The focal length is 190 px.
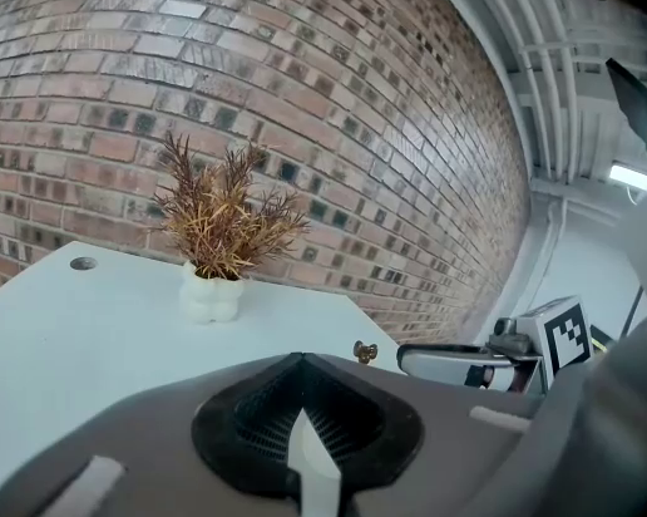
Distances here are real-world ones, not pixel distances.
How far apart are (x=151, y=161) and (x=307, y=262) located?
45.9cm

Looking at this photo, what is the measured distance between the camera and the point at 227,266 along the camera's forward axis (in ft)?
0.759

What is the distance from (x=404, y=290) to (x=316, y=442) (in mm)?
778

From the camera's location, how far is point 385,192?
1.909 feet

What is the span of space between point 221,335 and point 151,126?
43.5 cm

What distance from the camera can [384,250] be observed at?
2.200 ft

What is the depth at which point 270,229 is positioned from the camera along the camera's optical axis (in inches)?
9.57

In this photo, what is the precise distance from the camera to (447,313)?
1234 millimetres

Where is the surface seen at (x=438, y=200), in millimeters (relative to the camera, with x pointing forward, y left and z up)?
(728, -480, 242)

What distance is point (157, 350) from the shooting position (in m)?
0.168

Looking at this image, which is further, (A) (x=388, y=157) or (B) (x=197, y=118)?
(A) (x=388, y=157)

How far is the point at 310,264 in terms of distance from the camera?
21.50 inches

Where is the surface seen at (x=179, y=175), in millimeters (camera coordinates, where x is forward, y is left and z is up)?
(180, 169, 104)

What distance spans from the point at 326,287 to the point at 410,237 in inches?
15.37

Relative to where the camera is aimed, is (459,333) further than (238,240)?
Yes

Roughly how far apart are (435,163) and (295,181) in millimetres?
573

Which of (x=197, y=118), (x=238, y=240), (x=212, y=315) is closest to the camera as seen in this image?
(x=238, y=240)

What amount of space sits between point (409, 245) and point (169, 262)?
791 mm

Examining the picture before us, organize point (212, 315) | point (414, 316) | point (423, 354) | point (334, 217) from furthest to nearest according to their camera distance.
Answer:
point (414, 316), point (334, 217), point (212, 315), point (423, 354)

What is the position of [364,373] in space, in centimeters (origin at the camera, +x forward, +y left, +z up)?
(8.5, -2.1, -5.6)

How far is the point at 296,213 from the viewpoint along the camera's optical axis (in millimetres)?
472

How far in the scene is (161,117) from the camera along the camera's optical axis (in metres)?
0.248

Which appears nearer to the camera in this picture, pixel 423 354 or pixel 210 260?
pixel 423 354
